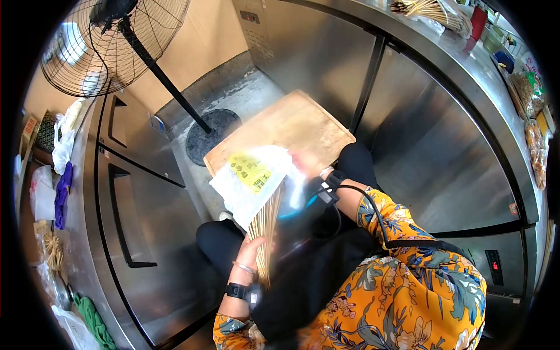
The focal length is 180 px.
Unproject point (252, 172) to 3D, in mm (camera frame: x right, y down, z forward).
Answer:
(-93, -19, 477)

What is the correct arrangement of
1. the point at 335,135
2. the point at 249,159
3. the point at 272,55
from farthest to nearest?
the point at 272,55, the point at 335,135, the point at 249,159

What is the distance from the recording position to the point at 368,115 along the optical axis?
0.595m

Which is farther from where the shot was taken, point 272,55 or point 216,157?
point 272,55

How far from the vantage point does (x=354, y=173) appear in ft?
1.645

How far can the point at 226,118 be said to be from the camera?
111.2 centimetres

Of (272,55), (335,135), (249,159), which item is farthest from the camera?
(272,55)

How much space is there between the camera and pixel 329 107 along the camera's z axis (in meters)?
0.756

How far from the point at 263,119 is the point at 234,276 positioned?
55.5cm

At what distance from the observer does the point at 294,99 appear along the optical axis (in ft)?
2.223

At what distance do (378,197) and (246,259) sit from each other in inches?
13.04

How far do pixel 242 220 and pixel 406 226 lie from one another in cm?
38.6

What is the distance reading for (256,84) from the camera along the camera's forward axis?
1244 mm

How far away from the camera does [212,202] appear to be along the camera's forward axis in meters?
1.027

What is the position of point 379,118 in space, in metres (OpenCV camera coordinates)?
(0.347, -0.230, 0.583)

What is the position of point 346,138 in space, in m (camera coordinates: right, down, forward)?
(0.211, -0.148, 0.612)

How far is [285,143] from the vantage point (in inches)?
24.80

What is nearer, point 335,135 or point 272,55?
point 335,135

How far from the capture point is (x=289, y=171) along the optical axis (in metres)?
0.461

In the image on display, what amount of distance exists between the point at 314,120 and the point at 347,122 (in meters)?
0.152

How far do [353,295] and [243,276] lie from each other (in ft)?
0.945

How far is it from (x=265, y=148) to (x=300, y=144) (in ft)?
0.456
